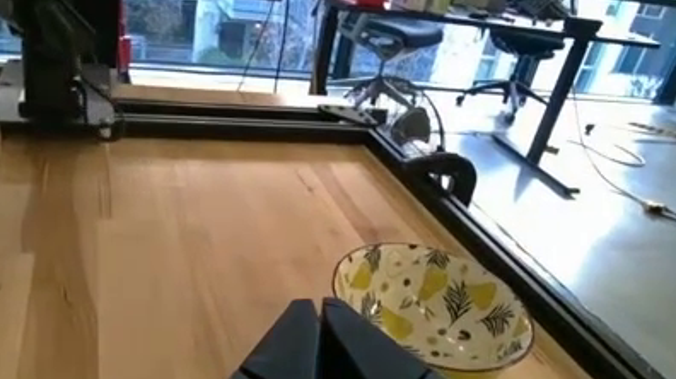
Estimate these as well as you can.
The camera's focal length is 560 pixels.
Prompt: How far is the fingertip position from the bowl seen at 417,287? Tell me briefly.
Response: 11.5 inches in a straight line.

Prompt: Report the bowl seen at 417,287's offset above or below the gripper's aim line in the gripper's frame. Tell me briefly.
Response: It's 4.6 inches down.

